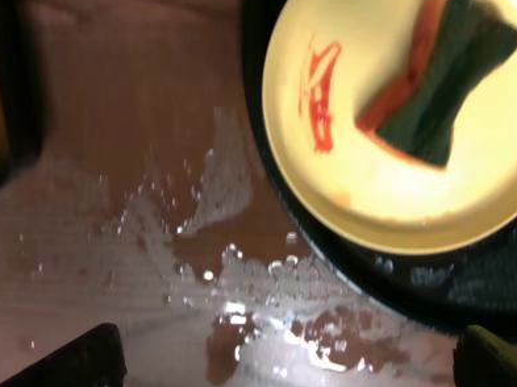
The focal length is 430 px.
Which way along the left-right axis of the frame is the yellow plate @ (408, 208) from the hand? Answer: Right
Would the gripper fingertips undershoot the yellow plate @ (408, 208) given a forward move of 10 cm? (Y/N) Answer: Y
